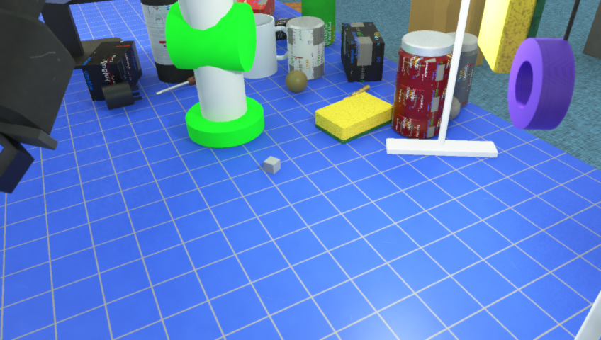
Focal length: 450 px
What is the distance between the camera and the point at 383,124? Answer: Somewhere near 745 millimeters.
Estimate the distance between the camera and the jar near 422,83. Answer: Roughly 652 millimeters from the viewpoint.
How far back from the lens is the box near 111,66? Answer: Somewhere near 825 millimeters.
